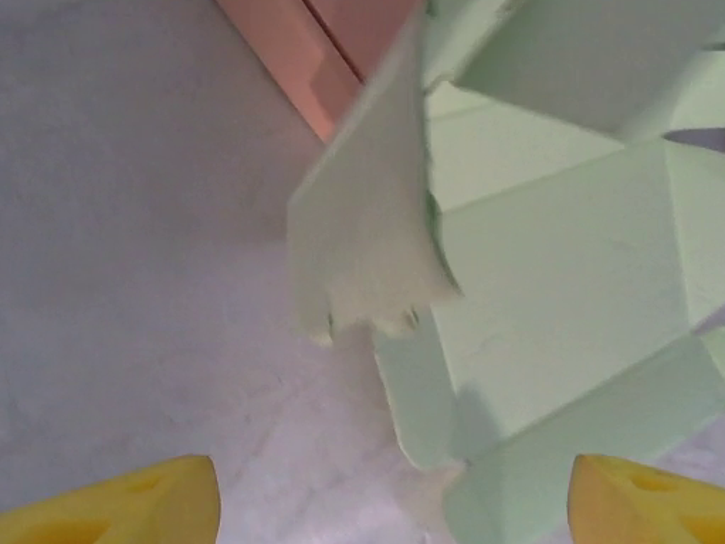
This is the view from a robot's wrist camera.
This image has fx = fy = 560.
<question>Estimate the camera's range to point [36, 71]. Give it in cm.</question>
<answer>Looks like 16.9 centimetres.</answer>
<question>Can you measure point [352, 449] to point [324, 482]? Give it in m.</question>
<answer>About 0.015 metres.</answer>
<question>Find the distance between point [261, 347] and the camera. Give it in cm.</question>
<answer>19.4 centimetres or so.</answer>
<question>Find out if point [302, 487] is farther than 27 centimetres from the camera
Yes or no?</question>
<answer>no</answer>
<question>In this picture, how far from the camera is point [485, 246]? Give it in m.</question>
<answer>Roughly 0.232 metres from the viewpoint.</answer>
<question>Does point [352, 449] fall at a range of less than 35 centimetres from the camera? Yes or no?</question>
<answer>yes</answer>
